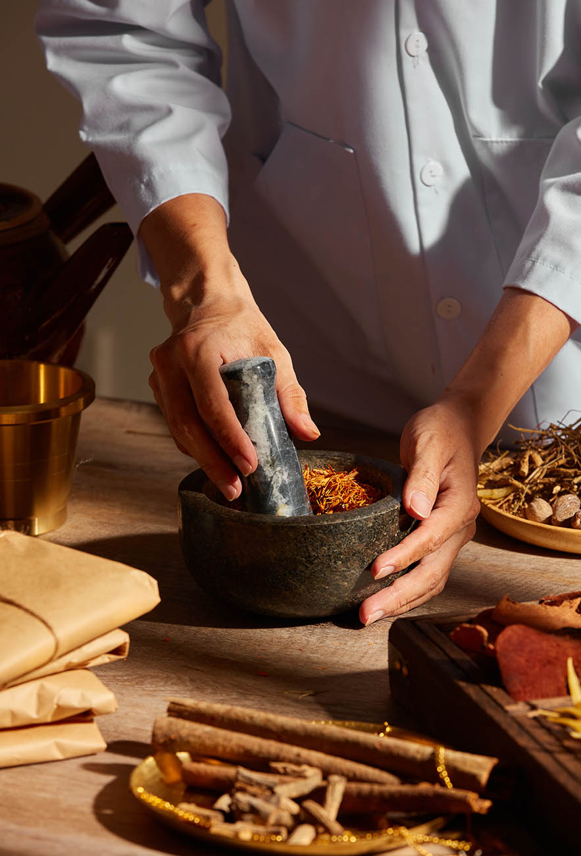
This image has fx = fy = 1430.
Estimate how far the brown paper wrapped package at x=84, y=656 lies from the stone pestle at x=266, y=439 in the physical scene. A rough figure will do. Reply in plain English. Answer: About 0.20 m, straight-line.
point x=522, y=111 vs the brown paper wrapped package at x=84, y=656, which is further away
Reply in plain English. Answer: That's point x=522, y=111.
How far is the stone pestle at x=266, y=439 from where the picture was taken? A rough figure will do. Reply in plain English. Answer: I'd estimate 0.89 m.
